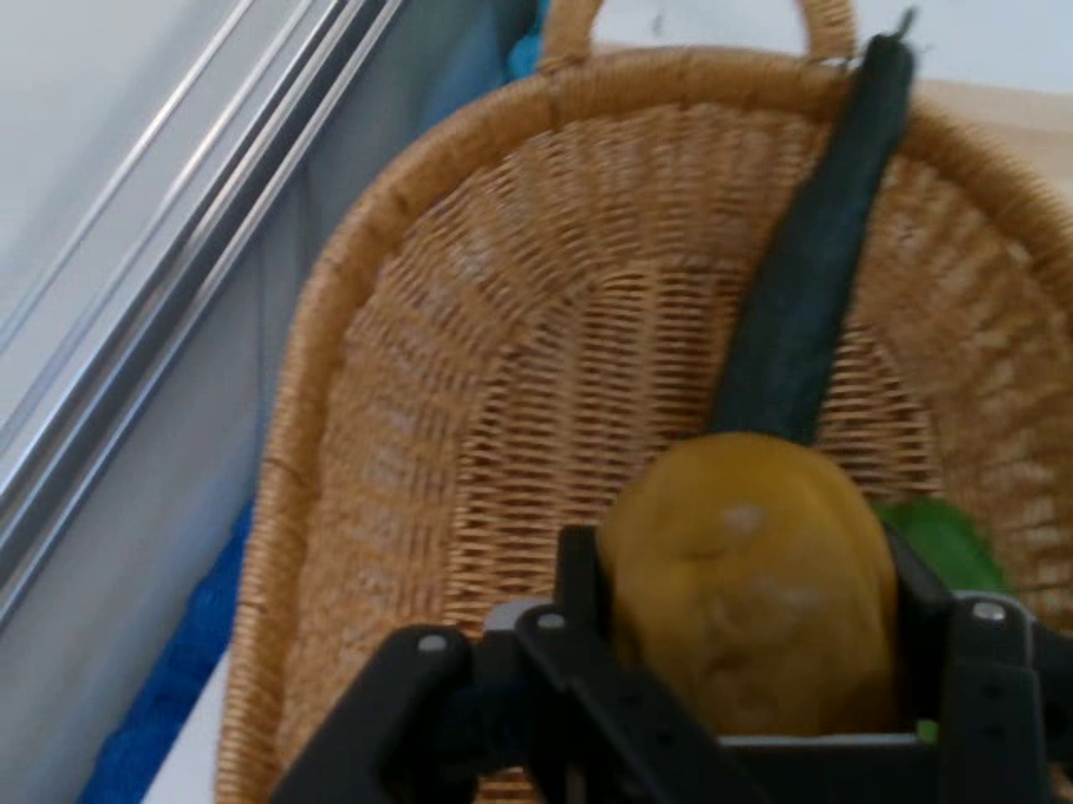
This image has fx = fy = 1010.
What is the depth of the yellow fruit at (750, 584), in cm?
15.0
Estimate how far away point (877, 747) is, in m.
0.11
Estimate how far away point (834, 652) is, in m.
0.14
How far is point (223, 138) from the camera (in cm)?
50.9
